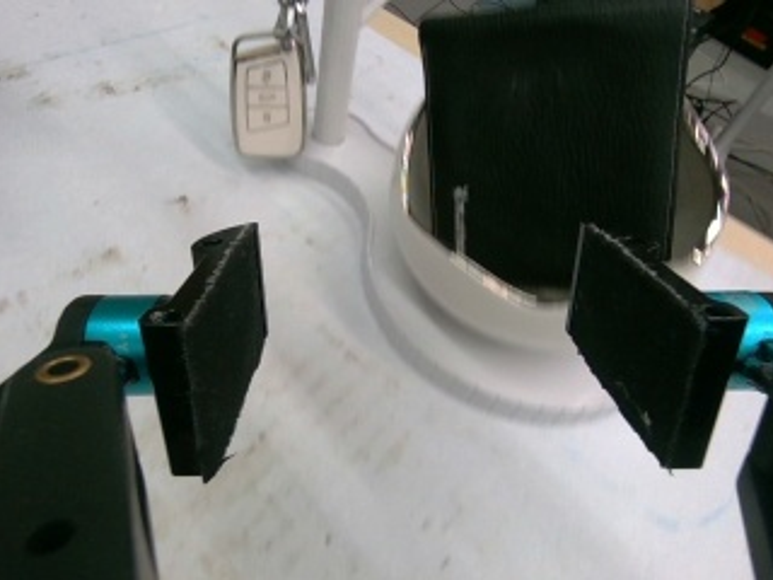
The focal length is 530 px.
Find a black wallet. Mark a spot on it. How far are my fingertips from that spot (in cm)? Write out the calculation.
Where the fingertips would meet: pixel (417, 320), depth ≈ 11.2 cm
Black wallet: pixel (556, 78), depth ≈ 19.6 cm
Ahead = object depth − fingertip depth = 19.6 − 11.2 = 8.4 cm
Right of the fingertips ≈ 5.9 cm
Down from the fingertips ≈ -8.5 cm
Straight-line distance = √(ahead² + right² + down²) = √(8.4² + 5.9² + (-8.5)²) = 13.3 cm
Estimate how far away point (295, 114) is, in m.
0.294
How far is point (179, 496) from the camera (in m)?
0.194
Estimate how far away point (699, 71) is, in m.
2.015
